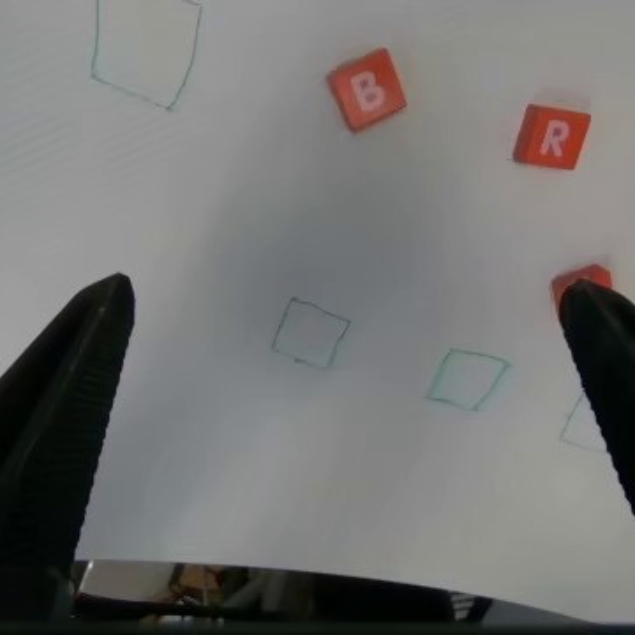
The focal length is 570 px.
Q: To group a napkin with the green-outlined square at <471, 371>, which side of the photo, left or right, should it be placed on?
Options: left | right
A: right
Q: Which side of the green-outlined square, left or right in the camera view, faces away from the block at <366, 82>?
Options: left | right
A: right
